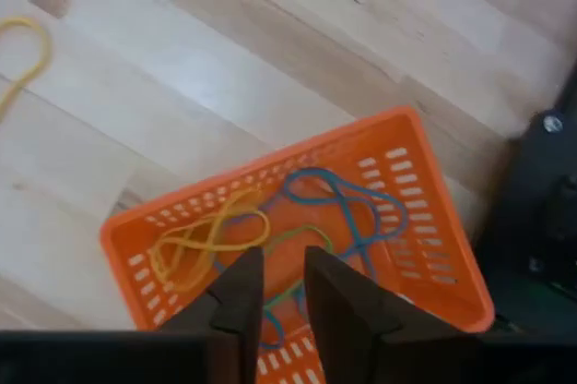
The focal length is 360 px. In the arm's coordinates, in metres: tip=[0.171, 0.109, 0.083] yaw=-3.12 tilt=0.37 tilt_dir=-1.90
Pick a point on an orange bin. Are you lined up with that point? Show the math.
Orange bin: at (376, 151)
Going straight down, the gripper lands at: (246, 228)
Error right in the picture ≈ 0.069 m
Error up in the picture ≈ 0.045 m
Picture right, in the arm's axes = (cos(yaw), sin(yaw)) = (cos(-3.12), sin(-3.12)) = (-1.000, -0.022)
Picture up, in the arm's axes = (-sin(yaw), cos(yaw)) = (0.022, -1.000)
Move = error right × picture right + error up × picture up = 0.069 × (-1.000, -0.022) + 0.045 × (0.022, -1.000) = (-0.068, -0.047) m
Goal = tip + move = (0.171, 0.109) + (-0.068, -0.047) = (0.103, 0.062) m
Distance to move = √((-0.068)² + (-0.047)²) = 0.083 m
Lined up (within 0.02 m)? 0.083 ≥ 0.02, so no
